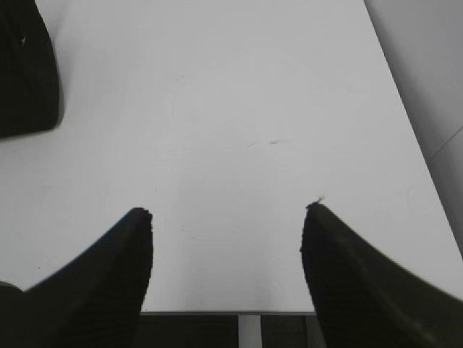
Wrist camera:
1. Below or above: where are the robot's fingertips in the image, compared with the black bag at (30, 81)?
Below.
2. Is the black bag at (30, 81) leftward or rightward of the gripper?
Left.
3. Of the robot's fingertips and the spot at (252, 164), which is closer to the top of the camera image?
The spot at (252, 164).
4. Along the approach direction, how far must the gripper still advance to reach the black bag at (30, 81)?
Roughly 24.1cm.
